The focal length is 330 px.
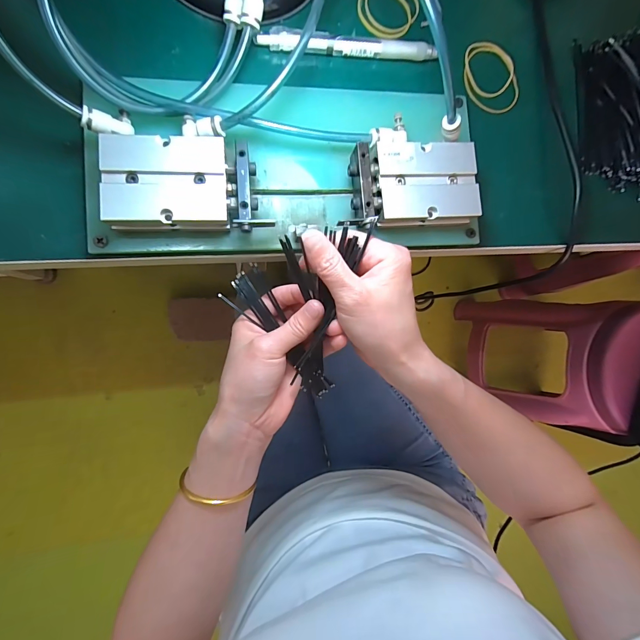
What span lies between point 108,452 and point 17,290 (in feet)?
1.66

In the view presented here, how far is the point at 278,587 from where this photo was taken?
273 mm

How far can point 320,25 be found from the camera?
25.3cm

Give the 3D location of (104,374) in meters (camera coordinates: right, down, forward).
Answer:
(-0.604, 0.153, 0.910)

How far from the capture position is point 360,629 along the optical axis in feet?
0.59

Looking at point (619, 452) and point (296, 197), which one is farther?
point (619, 452)

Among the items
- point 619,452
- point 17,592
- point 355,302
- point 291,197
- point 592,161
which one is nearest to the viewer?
point 355,302

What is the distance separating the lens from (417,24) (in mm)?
267

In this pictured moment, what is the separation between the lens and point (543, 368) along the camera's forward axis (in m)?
1.11

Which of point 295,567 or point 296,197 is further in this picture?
point 295,567

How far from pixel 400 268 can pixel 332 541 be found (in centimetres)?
26.3

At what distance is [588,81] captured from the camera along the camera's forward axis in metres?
0.29

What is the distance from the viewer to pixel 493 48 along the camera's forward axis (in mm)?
275

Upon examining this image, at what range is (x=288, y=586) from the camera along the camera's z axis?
0.891ft

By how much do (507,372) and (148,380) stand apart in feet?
3.92

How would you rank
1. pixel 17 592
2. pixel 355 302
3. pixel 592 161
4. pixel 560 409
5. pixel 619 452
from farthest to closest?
pixel 17 592, pixel 560 409, pixel 619 452, pixel 592 161, pixel 355 302

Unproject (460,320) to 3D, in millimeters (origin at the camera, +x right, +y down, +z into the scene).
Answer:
(447, 3, 1036)

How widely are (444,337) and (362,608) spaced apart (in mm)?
933

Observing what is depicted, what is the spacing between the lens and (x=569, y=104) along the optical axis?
28.9cm

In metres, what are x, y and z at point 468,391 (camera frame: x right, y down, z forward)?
(0.108, 0.052, 0.236)

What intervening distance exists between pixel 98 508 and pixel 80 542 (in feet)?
0.28

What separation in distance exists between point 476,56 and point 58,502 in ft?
4.01
